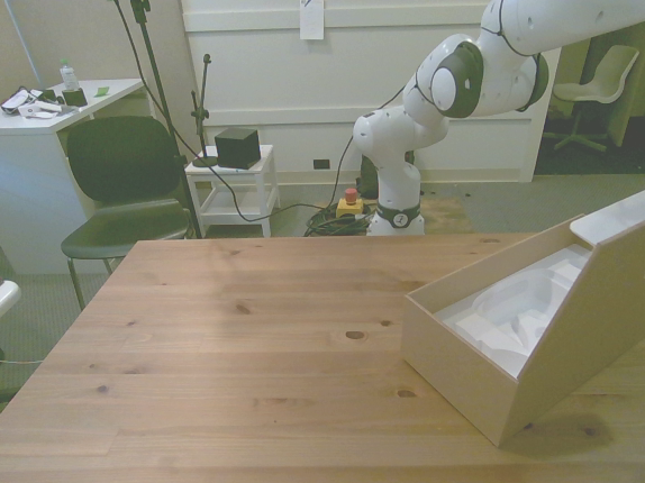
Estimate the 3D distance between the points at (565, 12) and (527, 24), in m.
0.054
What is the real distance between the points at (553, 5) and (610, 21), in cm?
7.9
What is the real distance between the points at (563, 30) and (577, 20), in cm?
1.9
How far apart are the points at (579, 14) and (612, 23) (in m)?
0.050
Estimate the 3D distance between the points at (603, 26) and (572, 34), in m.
0.038
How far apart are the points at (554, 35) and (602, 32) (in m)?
0.062
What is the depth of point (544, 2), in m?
0.592
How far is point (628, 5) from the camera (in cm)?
57.0
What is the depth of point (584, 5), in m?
0.572
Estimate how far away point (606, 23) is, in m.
0.585
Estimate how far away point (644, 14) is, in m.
0.573
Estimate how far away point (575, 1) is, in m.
0.573
